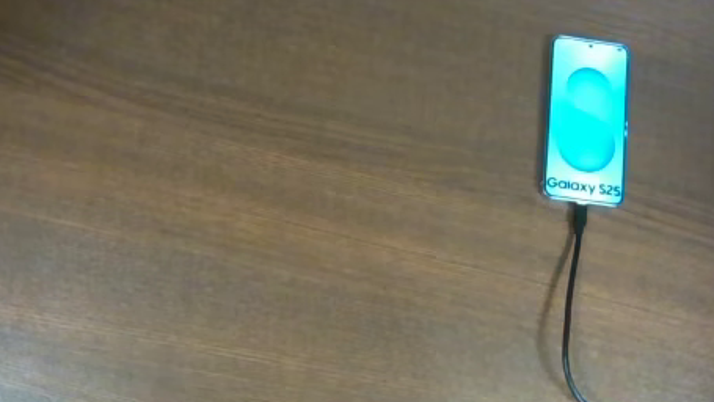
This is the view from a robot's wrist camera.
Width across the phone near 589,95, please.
2.7 inches
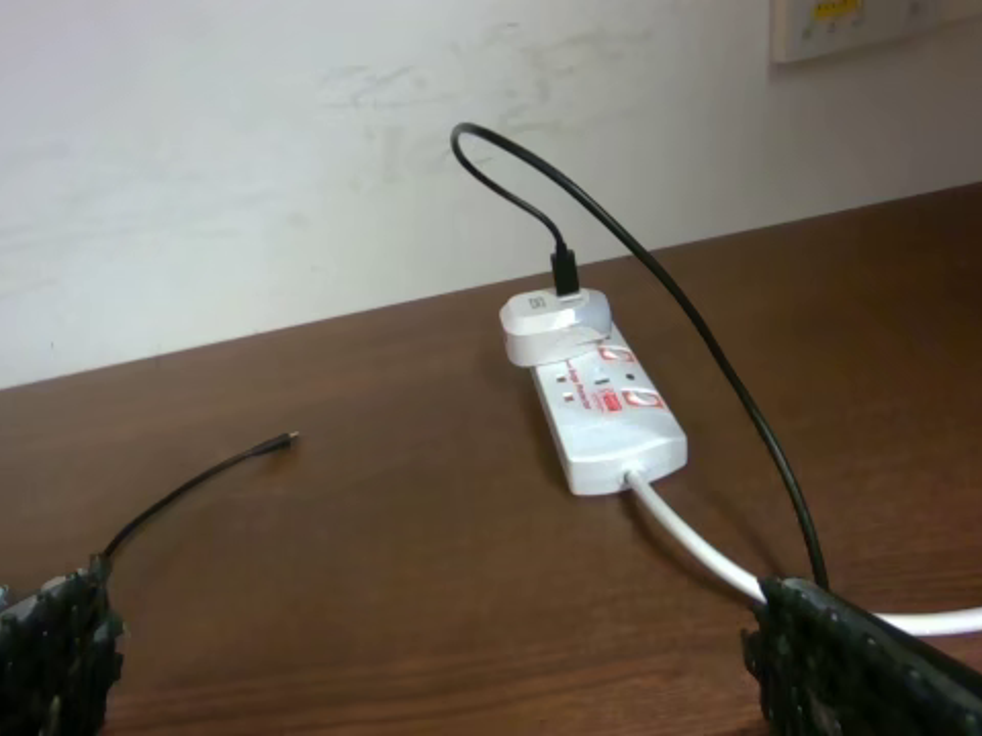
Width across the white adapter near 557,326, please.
1.8 inches
